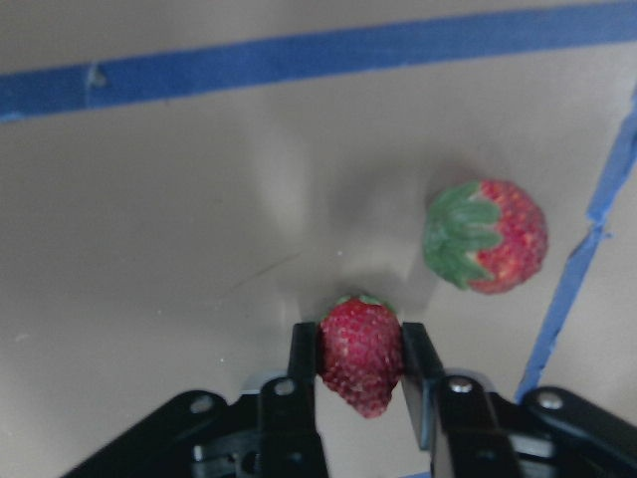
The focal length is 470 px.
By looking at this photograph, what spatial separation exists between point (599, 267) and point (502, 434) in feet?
0.362

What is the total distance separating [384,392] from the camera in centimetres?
13.9

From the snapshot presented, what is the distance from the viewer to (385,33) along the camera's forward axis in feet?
0.337

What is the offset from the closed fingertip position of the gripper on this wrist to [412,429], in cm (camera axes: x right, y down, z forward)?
(3.0, 5.3, 6.2)

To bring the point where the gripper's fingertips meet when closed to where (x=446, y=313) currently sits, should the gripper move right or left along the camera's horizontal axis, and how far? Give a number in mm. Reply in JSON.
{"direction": "right", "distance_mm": 33}

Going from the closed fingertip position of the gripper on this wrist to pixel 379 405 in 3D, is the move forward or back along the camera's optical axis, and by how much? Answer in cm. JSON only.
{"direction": "back", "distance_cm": 2.0}

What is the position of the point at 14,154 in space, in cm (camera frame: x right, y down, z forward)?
(-7.1, -1.9, 10.6)

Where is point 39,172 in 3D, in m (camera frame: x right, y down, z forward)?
(-0.068, -0.015, 0.109)

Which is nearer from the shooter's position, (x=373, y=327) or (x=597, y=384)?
(x=373, y=327)

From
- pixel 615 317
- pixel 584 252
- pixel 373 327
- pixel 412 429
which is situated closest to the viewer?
pixel 373 327

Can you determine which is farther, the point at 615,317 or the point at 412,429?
the point at 412,429

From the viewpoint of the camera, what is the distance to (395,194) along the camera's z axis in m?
0.132

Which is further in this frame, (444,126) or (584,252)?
(584,252)

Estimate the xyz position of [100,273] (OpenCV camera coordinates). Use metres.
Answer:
(-0.064, 0.010, 0.131)

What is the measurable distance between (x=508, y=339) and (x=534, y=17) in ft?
0.410

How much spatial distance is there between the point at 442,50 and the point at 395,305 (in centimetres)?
8.6

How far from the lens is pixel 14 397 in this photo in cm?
15.8

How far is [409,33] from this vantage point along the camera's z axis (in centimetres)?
10.4

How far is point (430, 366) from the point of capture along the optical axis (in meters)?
0.124

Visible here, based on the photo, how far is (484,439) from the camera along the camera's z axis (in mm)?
84

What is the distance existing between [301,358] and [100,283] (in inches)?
2.42

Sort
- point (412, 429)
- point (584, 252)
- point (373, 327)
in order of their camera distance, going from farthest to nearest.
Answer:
point (412, 429) > point (584, 252) > point (373, 327)

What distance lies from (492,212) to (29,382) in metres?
0.156

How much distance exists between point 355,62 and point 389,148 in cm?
2.5

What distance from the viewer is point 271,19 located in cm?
9.7

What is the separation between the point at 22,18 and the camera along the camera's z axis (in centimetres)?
8.9

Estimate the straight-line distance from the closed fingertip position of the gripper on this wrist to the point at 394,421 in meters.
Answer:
0.074
